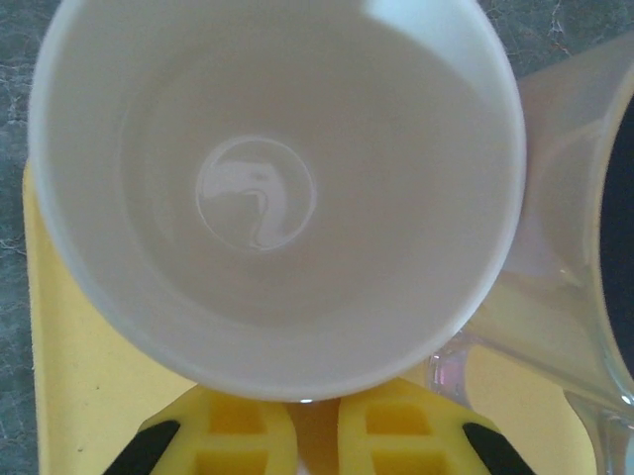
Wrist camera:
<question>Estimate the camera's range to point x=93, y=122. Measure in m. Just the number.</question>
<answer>0.07</answer>
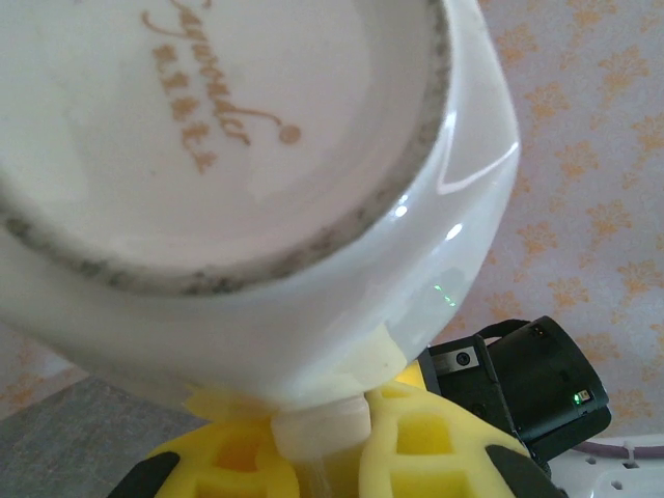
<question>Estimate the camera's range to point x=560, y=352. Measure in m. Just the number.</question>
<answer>0.23</answer>
